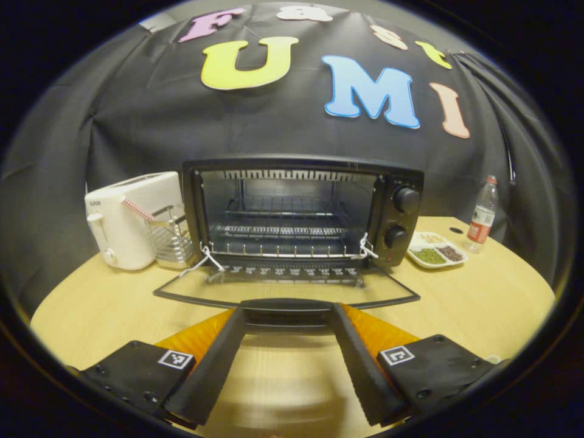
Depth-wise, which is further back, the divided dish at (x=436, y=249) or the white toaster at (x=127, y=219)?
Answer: divided dish
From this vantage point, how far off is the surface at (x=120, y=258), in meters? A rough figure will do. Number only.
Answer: 0.25
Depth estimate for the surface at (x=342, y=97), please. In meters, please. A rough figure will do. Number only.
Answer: 0.50
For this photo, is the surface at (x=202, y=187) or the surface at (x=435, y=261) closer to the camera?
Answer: surface at (x=202, y=187)
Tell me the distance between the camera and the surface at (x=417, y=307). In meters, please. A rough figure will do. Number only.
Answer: 0.21
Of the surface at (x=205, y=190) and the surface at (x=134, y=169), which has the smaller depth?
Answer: surface at (x=205, y=190)
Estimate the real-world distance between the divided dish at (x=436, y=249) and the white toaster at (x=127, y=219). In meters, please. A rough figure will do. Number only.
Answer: 0.63
